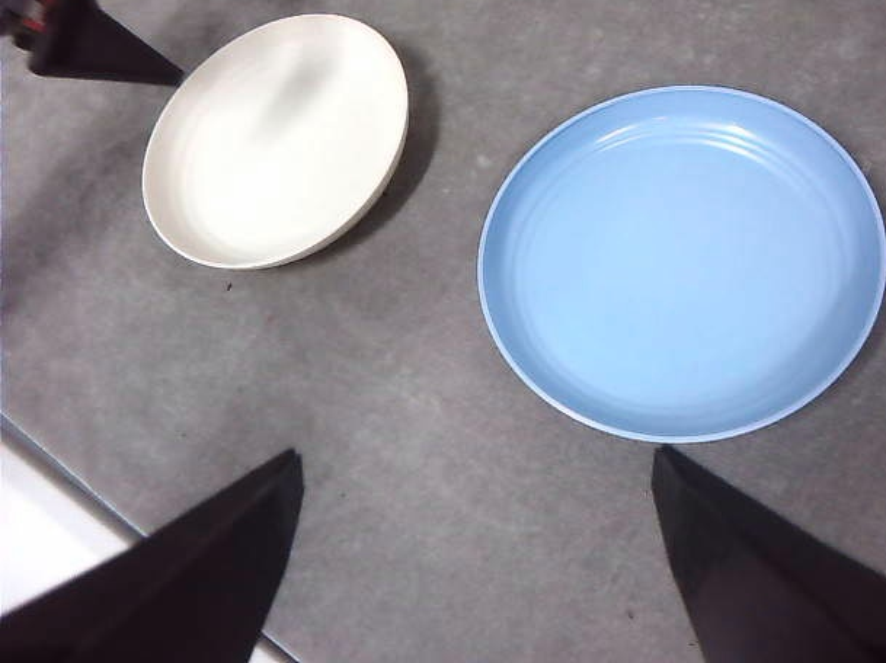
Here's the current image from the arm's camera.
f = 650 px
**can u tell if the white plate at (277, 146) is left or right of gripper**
Left.

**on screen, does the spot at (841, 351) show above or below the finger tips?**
Above.

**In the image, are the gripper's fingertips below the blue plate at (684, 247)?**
Yes.

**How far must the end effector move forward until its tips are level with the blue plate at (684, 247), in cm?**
About 24.1 cm.

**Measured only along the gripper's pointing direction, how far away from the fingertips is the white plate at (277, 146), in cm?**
About 37.7 cm.

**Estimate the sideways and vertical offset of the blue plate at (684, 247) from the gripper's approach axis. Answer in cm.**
Right 11.2 cm, down 2.5 cm.

